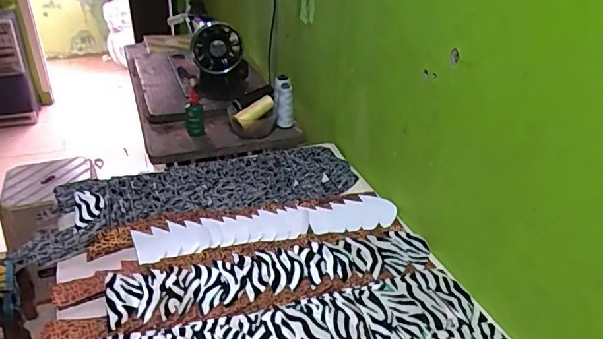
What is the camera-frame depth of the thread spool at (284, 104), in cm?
120.0
